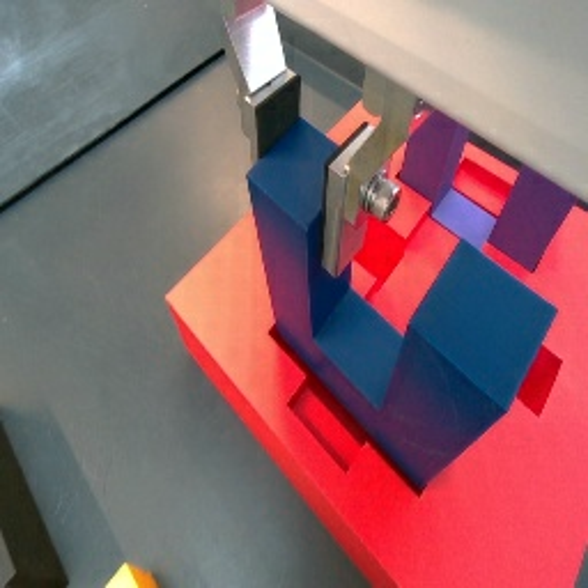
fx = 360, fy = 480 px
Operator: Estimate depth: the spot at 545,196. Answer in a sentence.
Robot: In this image, the depth of the spot at 545,196 is roughly 20.0 centimetres.
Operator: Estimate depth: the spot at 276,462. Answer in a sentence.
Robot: In this image, the depth of the spot at 276,462 is roughly 22.8 centimetres.
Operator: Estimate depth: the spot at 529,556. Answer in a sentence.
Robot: In this image, the depth of the spot at 529,556 is roughly 15.9 centimetres.
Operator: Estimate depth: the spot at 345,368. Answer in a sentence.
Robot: In this image, the depth of the spot at 345,368 is roughly 17.8 centimetres.
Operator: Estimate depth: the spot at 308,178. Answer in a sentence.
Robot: In this image, the depth of the spot at 308,178 is roughly 13.4 centimetres.
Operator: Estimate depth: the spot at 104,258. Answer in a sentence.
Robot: In this image, the depth of the spot at 104,258 is roughly 31.3 centimetres.
